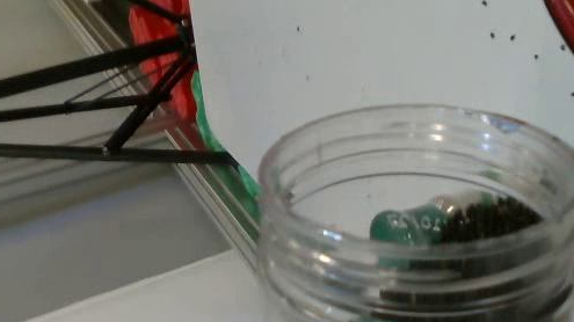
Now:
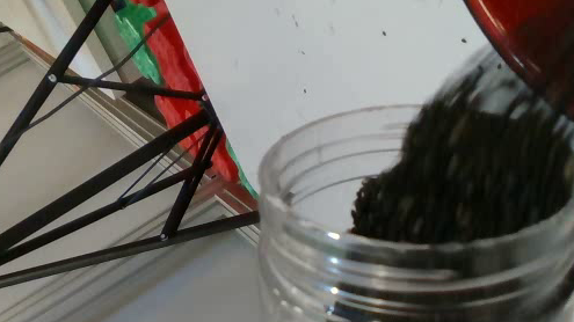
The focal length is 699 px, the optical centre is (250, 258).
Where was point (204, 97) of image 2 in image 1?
[184, 22]
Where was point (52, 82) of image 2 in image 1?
out of view
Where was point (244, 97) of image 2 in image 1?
[229, 26]
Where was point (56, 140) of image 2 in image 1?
[11, 30]
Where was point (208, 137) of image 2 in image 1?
[174, 66]
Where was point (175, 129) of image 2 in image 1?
[141, 47]
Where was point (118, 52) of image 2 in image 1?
out of view
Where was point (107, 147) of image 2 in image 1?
[64, 53]
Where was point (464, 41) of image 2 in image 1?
[483, 6]
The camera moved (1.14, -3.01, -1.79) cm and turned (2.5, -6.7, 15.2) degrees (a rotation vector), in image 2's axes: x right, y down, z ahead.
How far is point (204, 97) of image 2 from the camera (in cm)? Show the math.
In image 1: (184, 22)
Lens distortion: small
Without the rotation = (184, 22) rotated by (-2.5, 6.7, -15.2) degrees = (211, 71)
Parallax in y = 71 − 97 = -26 px
Pixels from centre = 71 − 258 = -187 px
Depth = (focal length × move down − pixels from centre × move ahead) ÷ parallax = (699 × (-3.01) − (-187) × (-1.79)) ÷ (-26) = (-2103.99 − 334.73) ÷ (-26) = -2438.72 ÷ (-26) = 93.8 cm
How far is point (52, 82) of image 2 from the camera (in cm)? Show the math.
In image 1: out of view, so can't triangulate
Estimated depth ≈ 86.9 cm
